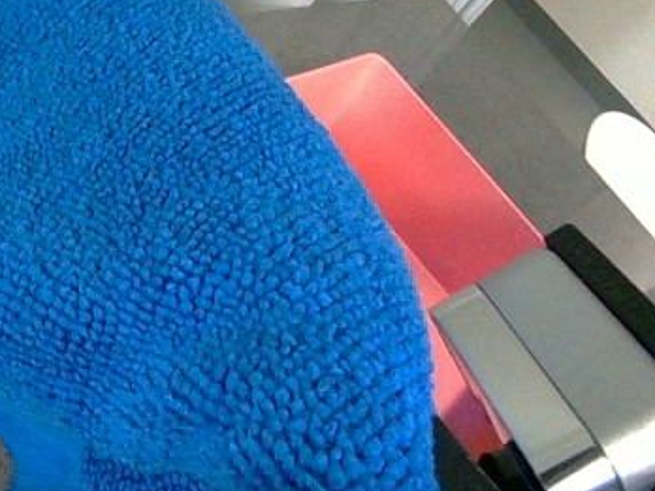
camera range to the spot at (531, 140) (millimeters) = 1079
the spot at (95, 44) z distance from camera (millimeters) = 110
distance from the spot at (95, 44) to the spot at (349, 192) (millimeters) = 48
